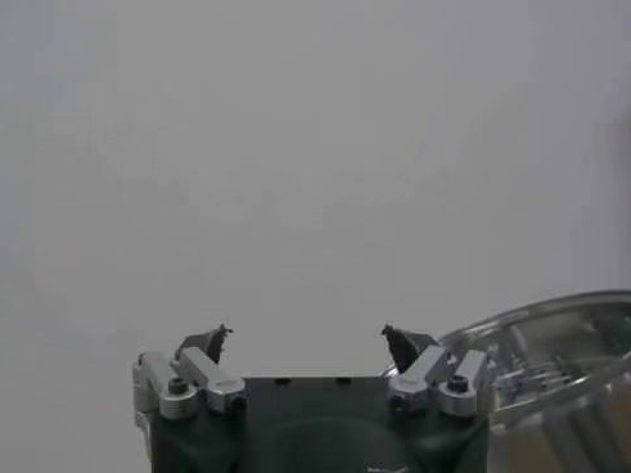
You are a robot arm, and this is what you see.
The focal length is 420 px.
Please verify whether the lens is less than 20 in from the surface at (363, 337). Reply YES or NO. NO.
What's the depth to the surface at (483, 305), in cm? Roughly 80.4 cm.
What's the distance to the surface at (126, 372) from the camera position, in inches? Roughly 26.4 in.
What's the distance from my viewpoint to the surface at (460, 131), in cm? Roughly 86.4 cm.
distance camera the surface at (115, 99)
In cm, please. Roughly 70.8 cm.
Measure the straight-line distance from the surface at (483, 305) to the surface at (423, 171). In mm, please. Roughly 273 mm.
